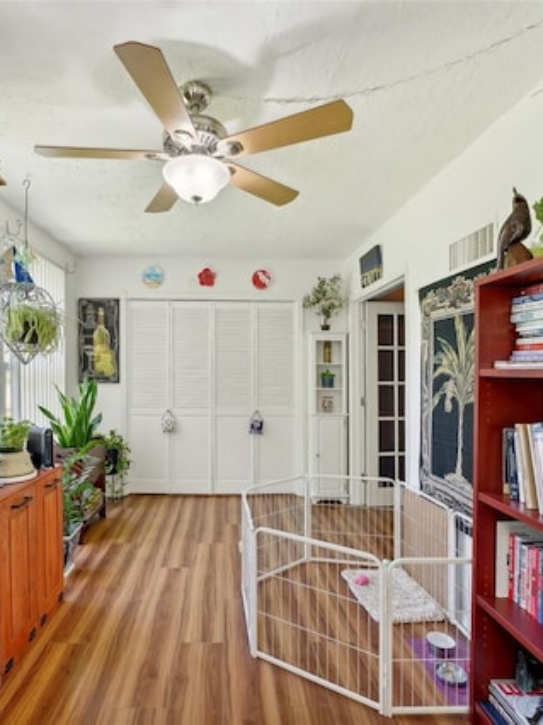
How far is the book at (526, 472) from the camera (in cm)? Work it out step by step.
Edge pixels: (522, 424), (529, 509)
Real size ≈ 26.1 cm
Size in pixels = √((529 - 522)² + (509 - 424)²) = 85 px
Focal length ≈ 440 px
Distance from the camera = focal length · real size / size in pixels = 440 · 26.1 / 85 = 135.1 cm
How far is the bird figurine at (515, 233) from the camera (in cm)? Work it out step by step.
Edge pixels: (513, 189), (515, 265)
Real size ≈ 24.7 cm
Size in pixels = √((515 - 513)² + (265 - 189)²) = 76 px
Distance from the camera = focal length · real size / size in pixels = 440 · 24.7 / 76 = 143.0 cm
